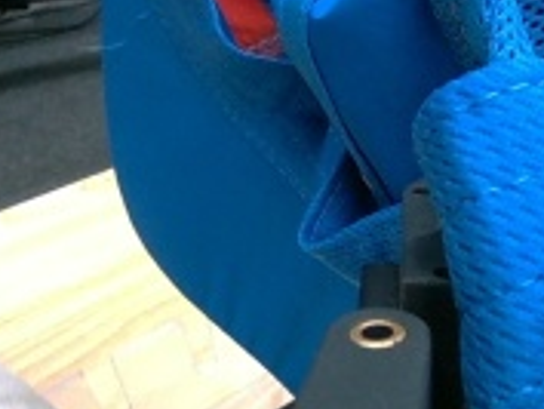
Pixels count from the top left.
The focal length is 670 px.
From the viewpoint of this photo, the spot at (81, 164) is 62.2 in away.
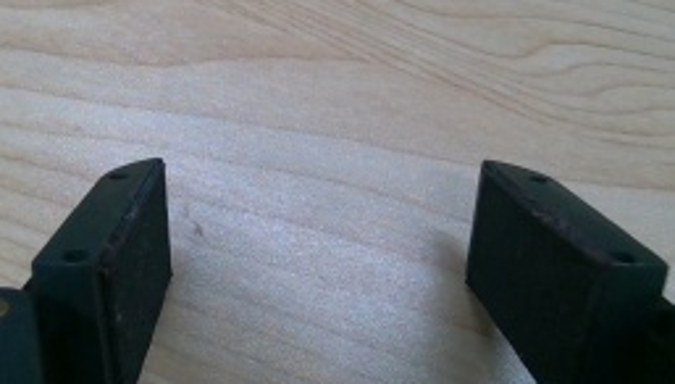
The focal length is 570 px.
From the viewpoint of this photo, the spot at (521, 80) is 5.3 in away.
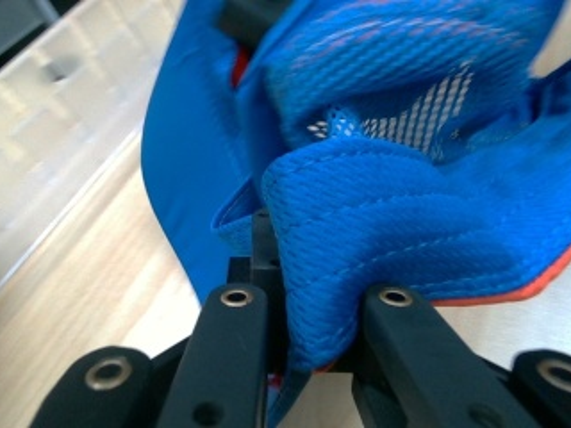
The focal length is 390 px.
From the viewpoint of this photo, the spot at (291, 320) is 3.1 in away.
